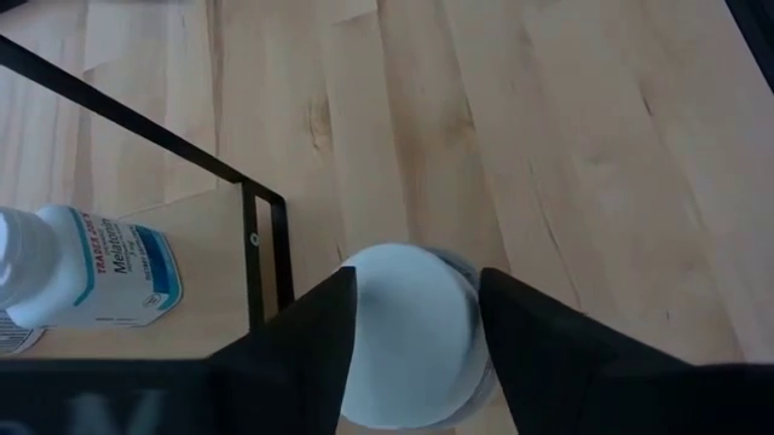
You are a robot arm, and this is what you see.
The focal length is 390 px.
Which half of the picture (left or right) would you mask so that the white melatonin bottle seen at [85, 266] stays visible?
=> Right
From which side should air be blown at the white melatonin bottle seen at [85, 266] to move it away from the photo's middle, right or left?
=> Right
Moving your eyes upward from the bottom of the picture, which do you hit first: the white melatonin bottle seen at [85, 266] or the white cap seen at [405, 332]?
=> The white cap
